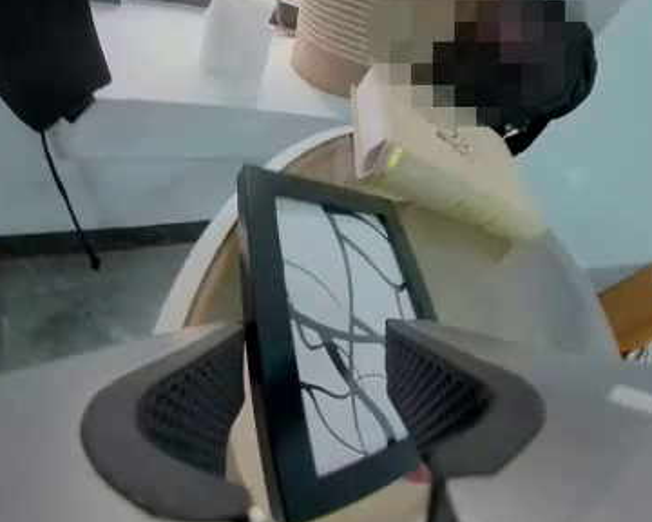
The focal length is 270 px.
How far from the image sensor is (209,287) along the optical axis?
0.126m

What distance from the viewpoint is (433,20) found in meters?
0.298

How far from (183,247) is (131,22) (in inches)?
17.33

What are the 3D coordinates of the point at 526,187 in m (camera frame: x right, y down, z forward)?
(0.234, -0.074, 0.268)

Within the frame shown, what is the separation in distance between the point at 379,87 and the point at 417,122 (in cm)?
4.8

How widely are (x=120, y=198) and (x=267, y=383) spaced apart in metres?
0.410

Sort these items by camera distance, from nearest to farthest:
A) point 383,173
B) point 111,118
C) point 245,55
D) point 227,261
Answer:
point 227,261, point 383,173, point 111,118, point 245,55

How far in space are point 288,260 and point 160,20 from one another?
1.480 feet

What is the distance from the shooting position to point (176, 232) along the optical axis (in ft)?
1.670

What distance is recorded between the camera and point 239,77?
279 millimetres

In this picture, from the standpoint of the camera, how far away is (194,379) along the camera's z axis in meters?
0.074

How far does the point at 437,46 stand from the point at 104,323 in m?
0.792

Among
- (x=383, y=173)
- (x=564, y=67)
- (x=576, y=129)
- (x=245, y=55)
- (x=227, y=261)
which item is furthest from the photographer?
(x=576, y=129)

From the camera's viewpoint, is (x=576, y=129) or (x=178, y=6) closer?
(x=178, y=6)

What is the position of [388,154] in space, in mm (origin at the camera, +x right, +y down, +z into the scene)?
(46, -76, 185)

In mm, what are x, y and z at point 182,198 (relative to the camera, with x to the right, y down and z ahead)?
(-239, -95, 414)

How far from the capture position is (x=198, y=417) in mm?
78

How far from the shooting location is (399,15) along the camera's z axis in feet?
0.863

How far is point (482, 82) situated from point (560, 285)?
0.381 m

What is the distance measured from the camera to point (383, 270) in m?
0.136

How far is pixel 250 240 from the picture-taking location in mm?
108

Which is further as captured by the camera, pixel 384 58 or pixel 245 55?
pixel 384 58

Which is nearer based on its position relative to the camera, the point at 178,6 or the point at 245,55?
the point at 245,55
